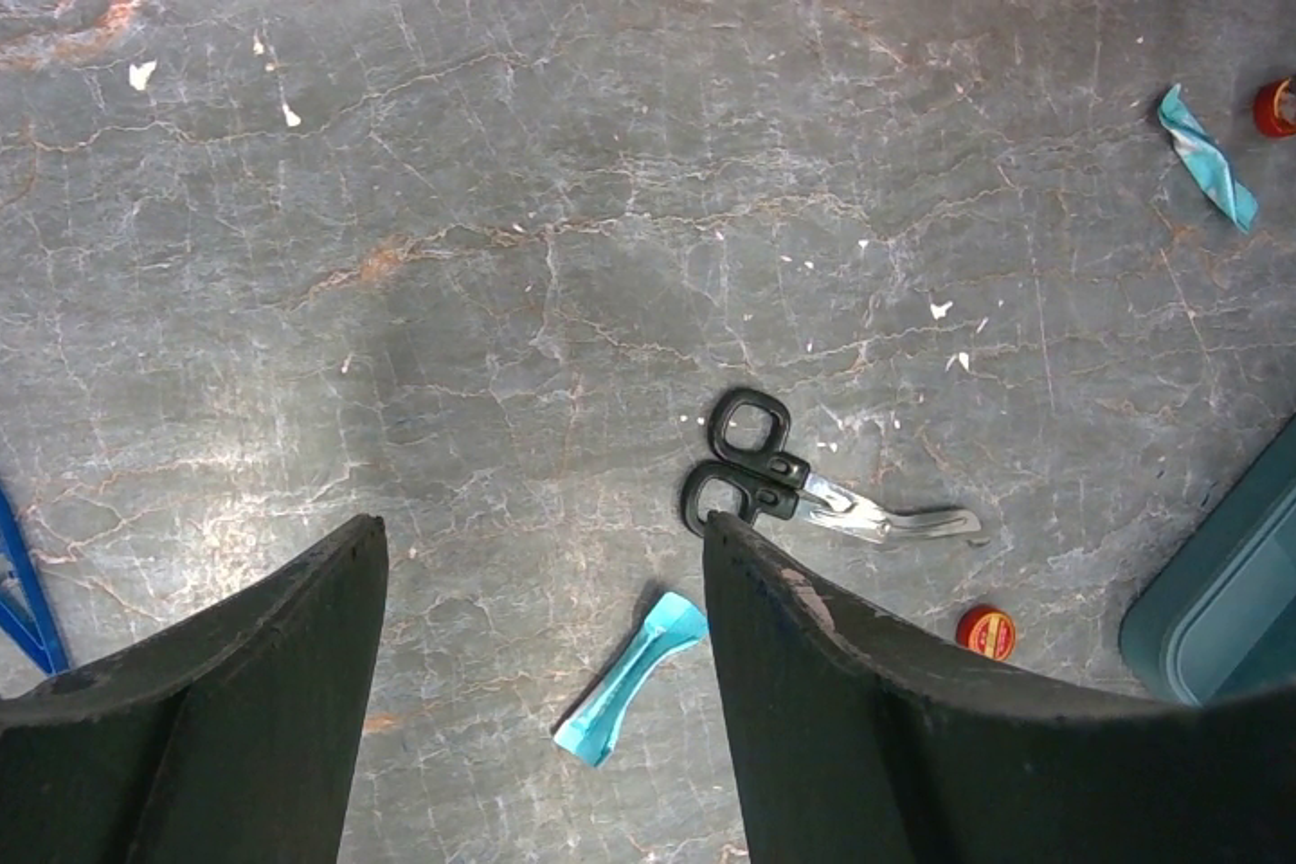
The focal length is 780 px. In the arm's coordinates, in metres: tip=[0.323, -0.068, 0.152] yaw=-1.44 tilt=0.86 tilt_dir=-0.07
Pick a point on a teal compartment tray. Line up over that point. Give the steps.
Teal compartment tray: at (1210, 638)
Where the gripper would land: (460, 469)
Offset right in the image: about 0.368 m
Offset up in the image: about -0.094 m
Image right, in the arm's axes = (cos(yaw), sin(yaw)) = (cos(-1.44), sin(-1.44)) = (0.130, -0.991)
Image up, in the arm's axes = (-sin(yaw), cos(yaw)) = (0.991, 0.130)
Move = offset right * image right + offset up * image up = 0.368 * (0.130, -0.991) + (-0.094) * (0.991, 0.130) = (-0.045, -0.377) m
New position = tip + move = (0.323, -0.068) + (-0.045, -0.377) = (0.278, -0.445) m
Distance to move = sqrt((-0.045)^2 + (-0.377)^2) = 0.380 m
Lined up to begin with (within 0.02 m)? 0.380 >= 0.02, so no
